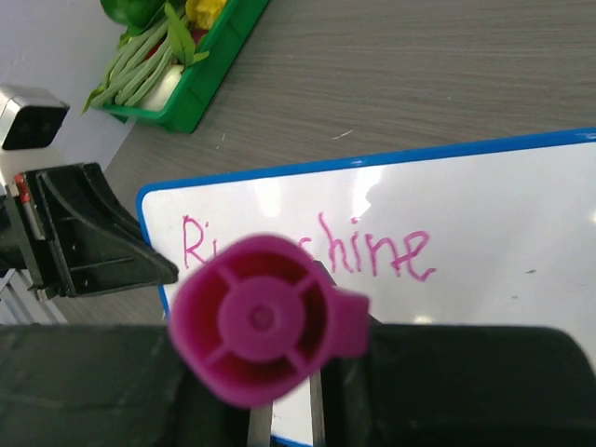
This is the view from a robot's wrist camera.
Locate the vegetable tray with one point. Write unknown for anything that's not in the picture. <212, 74>
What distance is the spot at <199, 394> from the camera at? Close to 1.6 in.
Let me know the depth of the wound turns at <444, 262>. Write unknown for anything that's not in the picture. unknown
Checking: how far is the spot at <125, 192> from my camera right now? Maybe 22.6 in.
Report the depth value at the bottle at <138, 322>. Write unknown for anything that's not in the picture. unknown
